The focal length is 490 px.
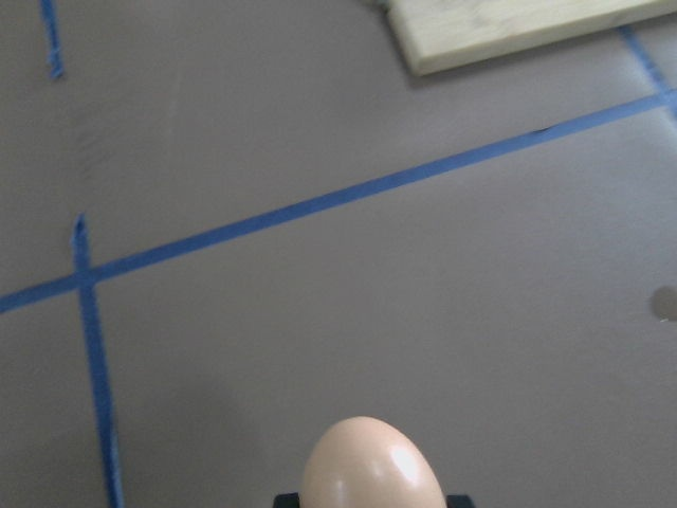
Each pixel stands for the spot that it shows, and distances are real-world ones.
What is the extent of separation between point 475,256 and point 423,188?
56mm

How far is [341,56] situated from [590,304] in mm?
237

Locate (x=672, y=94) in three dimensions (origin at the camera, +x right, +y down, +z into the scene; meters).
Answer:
(0.242, -0.118, 0.355)

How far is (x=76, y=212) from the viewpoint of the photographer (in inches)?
12.16

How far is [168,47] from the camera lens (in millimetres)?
356

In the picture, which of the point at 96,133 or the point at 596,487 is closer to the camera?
the point at 596,487

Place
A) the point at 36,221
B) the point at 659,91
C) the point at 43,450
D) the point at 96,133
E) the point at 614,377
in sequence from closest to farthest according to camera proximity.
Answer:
the point at 43,450 < the point at 614,377 < the point at 36,221 < the point at 96,133 < the point at 659,91

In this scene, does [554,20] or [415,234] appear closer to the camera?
[415,234]

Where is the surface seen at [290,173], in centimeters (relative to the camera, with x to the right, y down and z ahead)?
(-3.2, -5.5, 32.3)

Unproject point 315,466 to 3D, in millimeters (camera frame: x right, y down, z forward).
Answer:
(-7, 67, 159)

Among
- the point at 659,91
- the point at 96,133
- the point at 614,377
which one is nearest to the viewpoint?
the point at 614,377

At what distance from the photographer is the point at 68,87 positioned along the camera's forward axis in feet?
1.122

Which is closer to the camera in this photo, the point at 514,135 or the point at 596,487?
the point at 596,487

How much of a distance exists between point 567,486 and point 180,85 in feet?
1.135

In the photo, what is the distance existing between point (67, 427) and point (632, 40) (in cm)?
46.1

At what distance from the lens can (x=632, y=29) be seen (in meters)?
0.375

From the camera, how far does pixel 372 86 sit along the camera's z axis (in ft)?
1.143

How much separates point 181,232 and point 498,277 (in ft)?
0.648

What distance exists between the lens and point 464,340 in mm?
287

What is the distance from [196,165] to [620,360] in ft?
0.939

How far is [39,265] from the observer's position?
296 mm

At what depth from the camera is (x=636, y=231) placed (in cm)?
31.5

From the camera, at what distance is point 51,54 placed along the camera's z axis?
1.151ft
